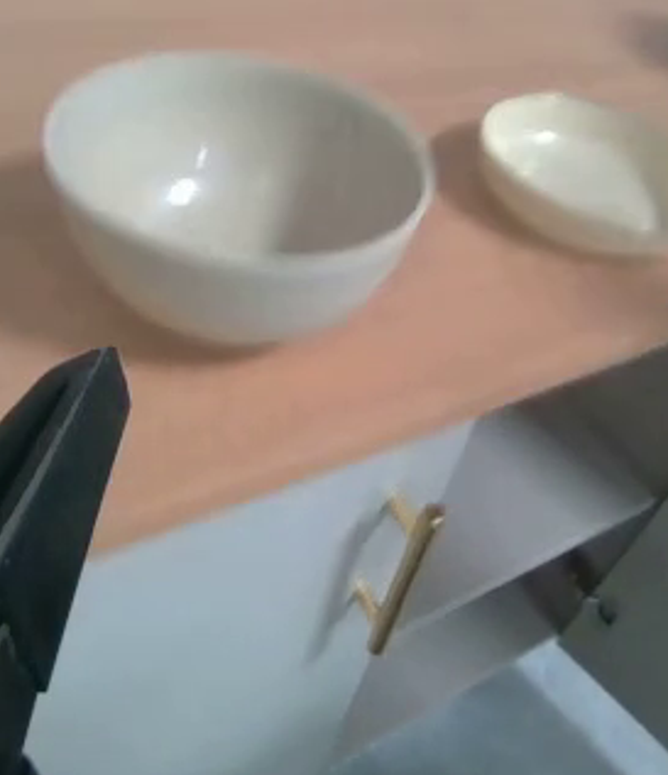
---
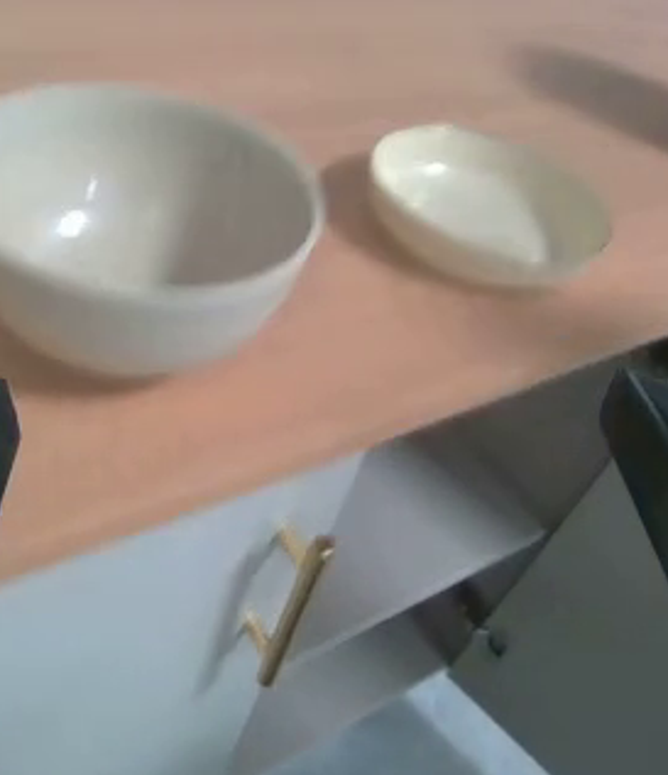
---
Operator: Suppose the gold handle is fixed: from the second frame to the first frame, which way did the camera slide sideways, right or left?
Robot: left
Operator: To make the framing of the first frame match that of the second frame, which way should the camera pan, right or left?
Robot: right
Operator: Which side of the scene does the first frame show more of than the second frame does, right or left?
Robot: left
